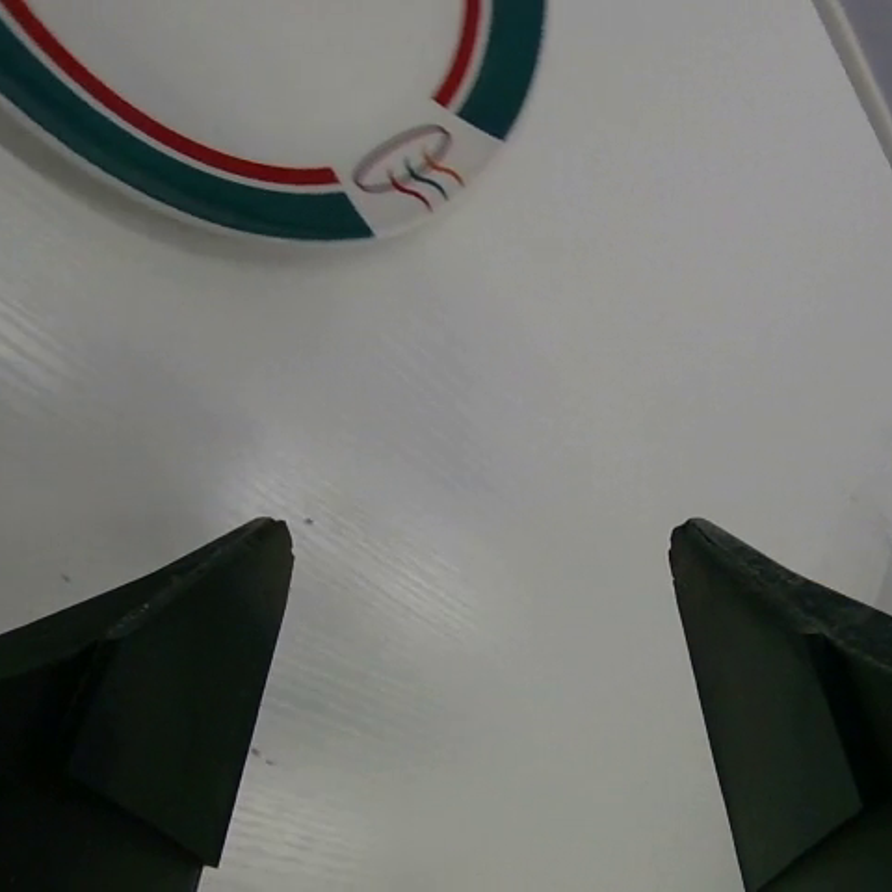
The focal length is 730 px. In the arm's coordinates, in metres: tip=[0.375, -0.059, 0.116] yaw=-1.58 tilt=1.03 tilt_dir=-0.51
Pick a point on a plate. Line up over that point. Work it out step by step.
Plate: pixel (283, 119)
Where the gripper would land: (285, 500)
Error right in the picture: about -0.003 m
Error up in the picture: about 0.117 m
Picture right, in the arm's axes = (cos(yaw), sin(yaw)) = (cos(-1.58), sin(-1.58)) = (-0.009, -1.000)
Picture up, in the arm's axes = (-sin(yaw), cos(yaw)) = (1.000, -0.009)
Move = error right * picture right + error up * picture up = -0.003 * (-0.009, -1.000) + 0.117 * (1.000, -0.009) = (0.117, 0.002) m
New position = tip + move = (0.375, -0.059) + (0.117, 0.002) = (0.492, -0.057) m
Length of the move = sqrt(0.117^2 + 0.002^2) = 0.117 m
Lined up before the move (within 0.02 m)? 0.117 >= 0.02, so no
